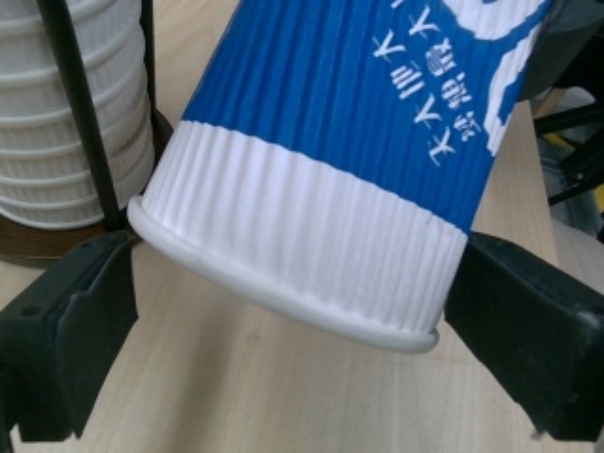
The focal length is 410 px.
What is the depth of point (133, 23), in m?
0.131
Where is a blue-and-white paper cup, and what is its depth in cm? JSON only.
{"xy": [310, 199], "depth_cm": 6.7}
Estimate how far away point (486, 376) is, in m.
0.181
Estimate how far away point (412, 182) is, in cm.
7.0
